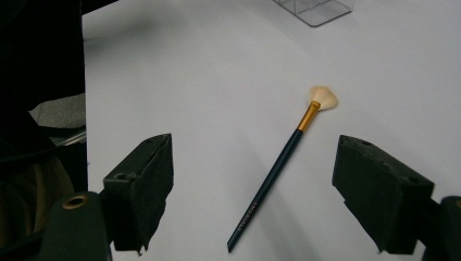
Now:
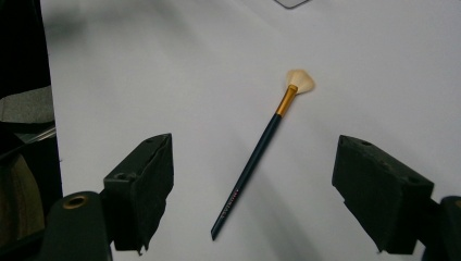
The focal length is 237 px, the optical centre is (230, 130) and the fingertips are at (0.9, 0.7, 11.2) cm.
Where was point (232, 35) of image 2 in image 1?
[257, 51]
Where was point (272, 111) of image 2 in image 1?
[295, 126]
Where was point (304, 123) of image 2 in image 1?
[326, 140]
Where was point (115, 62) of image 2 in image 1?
[145, 73]
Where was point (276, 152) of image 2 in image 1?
[296, 168]
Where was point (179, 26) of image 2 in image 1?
[208, 41]
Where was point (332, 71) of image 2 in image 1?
[356, 89]
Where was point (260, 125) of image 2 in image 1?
[281, 140]
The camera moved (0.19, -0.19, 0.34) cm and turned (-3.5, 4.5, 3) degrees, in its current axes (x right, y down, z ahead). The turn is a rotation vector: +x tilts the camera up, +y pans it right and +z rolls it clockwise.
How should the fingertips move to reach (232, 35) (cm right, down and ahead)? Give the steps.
Match in image 1: (257, 51)
Lens distortion: small
Without the rotation = (257, 51) rotated by (3.5, -4.5, -3) degrees = (234, 34)
Shift in x = 234 - 232 = 2 px, too small to triangulate
Estimated depth ≈ 27.9 cm
Right of the camera = (x - centre x) * depth / focal length = (232 - 230) * 27.9 / 237 = 0.2 cm
Down from the camera = (y - centre y) * depth / focal length = (35 - 130) * 27.9 / 237 = -11.2 cm
Offset = (right, down, depth) - fingertips = (0.2, -11.2, 27.9) - (0.9, 0.7, 11.2) = (-0.7, -11.9, 16.7) cm
Between the fingers? no
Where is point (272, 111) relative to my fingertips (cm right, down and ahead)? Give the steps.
Match in image 1: (295, 126)
Lens distortion: small
Without the rotation = (295, 126) rotated by (3.5, -4.5, -3) degrees = (275, 109)
Shift in x = 275 - 272 = 3 px, too small to triangulate
Estimated depth ≈ 20.8 cm
Right of the camera = (x - centre x) * depth / focal length = (272 - 230) * 20.8 / 237 = 3.7 cm
Down from the camera = (y - centre y) * depth / focal length = (111 - 130) * 20.8 / 237 = -1.7 cm
Offset = (right, down, depth) - fingertips = (3.7, -1.7, 20.8) - (0.9, 0.7, 11.2) = (2.8, -2.4, 9.6) cm
Between the fingers? no
